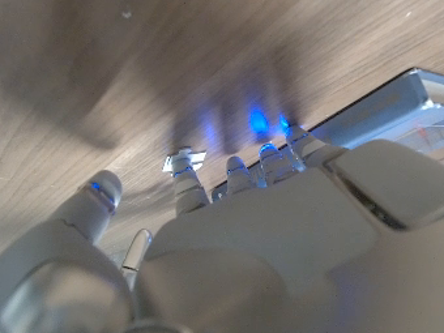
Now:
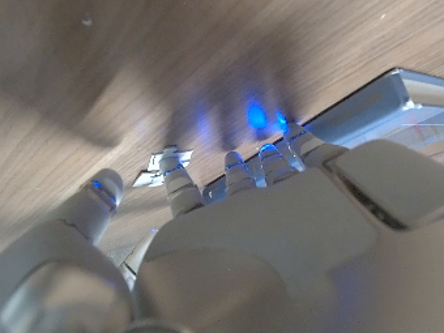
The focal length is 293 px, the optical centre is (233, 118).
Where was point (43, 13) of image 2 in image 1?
[87, 4]
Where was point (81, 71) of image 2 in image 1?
[114, 64]
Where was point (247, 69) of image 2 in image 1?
[272, 66]
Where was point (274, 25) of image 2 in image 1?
[304, 21]
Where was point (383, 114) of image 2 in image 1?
[401, 113]
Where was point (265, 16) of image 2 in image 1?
[296, 11]
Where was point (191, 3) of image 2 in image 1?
out of view
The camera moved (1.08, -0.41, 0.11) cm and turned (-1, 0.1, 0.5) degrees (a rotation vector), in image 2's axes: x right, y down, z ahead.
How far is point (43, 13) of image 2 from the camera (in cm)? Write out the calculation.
Match in image 1: (87, 4)
Lens distortion: small, but non-square pixels can throw off triangulation
Estimated depth ~ 8.1 cm
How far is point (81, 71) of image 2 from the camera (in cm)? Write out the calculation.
Match in image 1: (114, 64)
Lens distortion: small
With the camera's turn undone = (114, 64) rotated by (1, -0.1, -0.5) degrees = (113, 60)
Parallax in x = 113 - 81 = 32 px
Pixels from centre = 113 - 233 = -120 px
Depth = (focal length * move right - pixels from centre * move ahead) / parallax = (293 * 1.08 - (-120) * 0.11) / 32 = (316.44 - (-13.2)) / 32 = 329.64 / 32 = 10.3 cm
